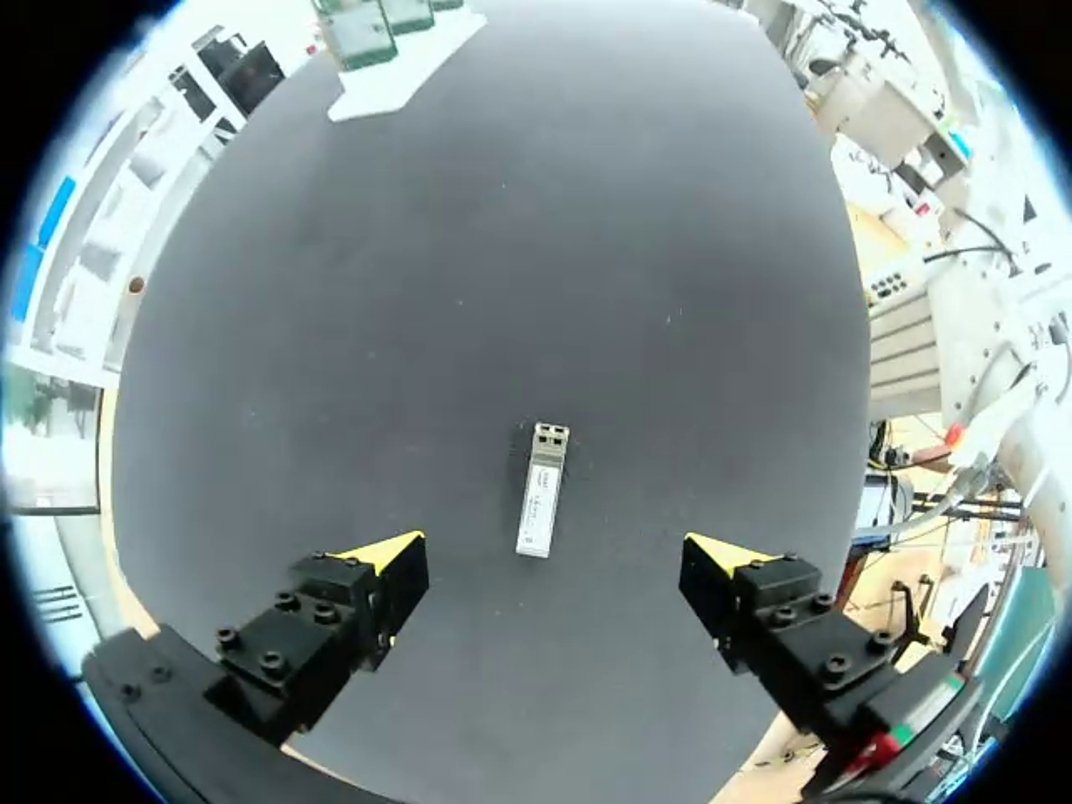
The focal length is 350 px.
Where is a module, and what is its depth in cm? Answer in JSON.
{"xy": [540, 486], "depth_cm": 14.2}
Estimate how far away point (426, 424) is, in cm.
15.3
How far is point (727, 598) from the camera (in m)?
0.073
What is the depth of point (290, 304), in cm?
16.0
